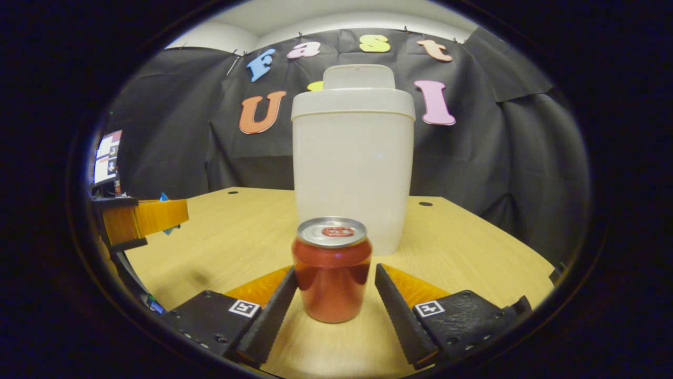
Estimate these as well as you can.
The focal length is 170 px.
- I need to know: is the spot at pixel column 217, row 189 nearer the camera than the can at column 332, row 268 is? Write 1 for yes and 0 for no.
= 0
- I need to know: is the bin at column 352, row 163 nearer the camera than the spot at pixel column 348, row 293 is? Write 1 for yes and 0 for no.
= 0
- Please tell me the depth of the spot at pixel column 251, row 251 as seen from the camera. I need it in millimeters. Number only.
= 258
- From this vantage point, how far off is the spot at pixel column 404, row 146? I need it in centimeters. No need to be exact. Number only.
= 21
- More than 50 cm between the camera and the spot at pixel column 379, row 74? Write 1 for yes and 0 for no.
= 0
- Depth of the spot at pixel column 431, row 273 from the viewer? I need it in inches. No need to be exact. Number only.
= 8
